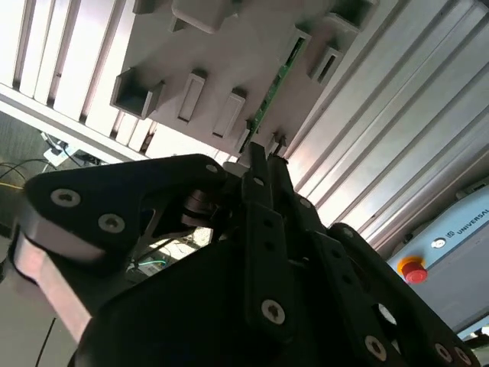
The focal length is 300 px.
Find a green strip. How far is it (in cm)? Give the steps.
Pixel: (286, 68)
Edges: (239, 152), (302, 38)
Size in pixels = sqrt((302 - 239)^2 + (152 - 38)^2) = 130 px
True size: about 13.6 cm
Depth = focal length * true size / size in pixels = 300 * 13.6 / 130 = 31.4 cm
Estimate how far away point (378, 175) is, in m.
0.389
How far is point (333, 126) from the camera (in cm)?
35.8
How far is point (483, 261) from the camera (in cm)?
41.4
